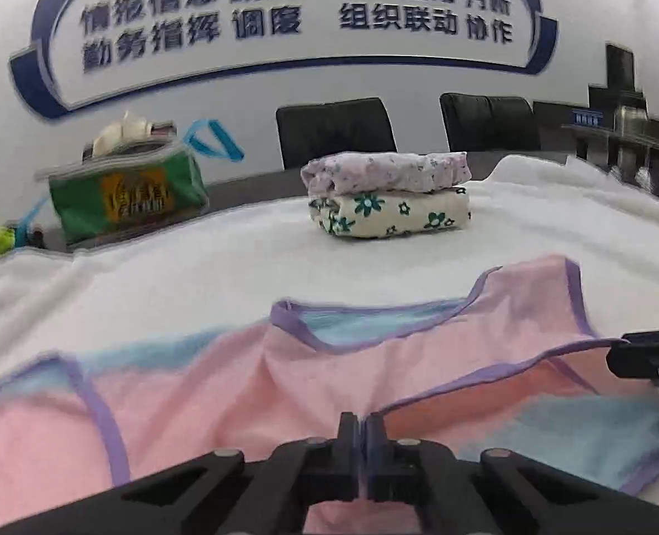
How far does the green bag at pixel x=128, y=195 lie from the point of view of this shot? I'd say 64.3 centimetres.
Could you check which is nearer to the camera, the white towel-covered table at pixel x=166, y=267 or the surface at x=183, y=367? The surface at x=183, y=367 is nearer.
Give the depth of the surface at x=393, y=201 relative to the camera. I'd estimate 45.3 centimetres.
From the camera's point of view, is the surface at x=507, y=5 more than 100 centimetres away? Yes
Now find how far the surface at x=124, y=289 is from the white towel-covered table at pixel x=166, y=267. Somewhere around 6.1 centimetres.
